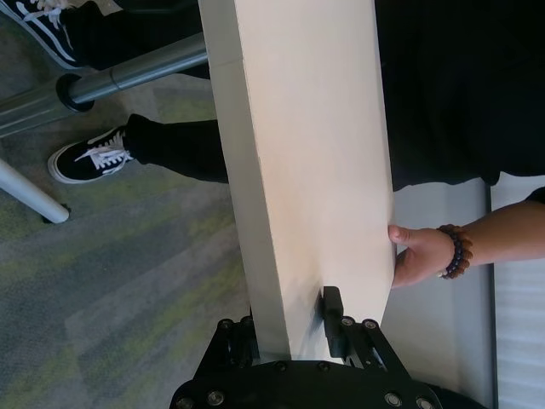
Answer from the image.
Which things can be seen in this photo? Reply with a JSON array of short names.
["table", "gripper", "hand", "beaded bracelets", "sneakers", "black pants", "metal leg", "white leg", "carpet"]

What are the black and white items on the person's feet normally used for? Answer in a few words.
Protecting feet while walking

What is the direct line distance between the table near x=315, y=153 and the spot at pixel x=521, y=383 (cm)? Just the number.
162.0

I'd like the distance from the camera to the table near x=315, y=153. I need it in cm. Just the number.
18.2

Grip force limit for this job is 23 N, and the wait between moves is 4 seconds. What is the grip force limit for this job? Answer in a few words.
23 N

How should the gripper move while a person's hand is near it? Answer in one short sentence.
Move slowly and keep the jaws well clear of the person's hand.

